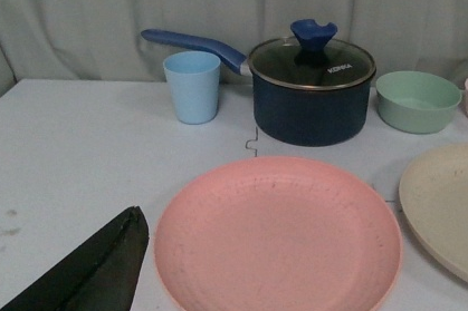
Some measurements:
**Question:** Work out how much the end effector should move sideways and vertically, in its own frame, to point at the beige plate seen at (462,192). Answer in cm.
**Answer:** right 20.0 cm, down 25.3 cm

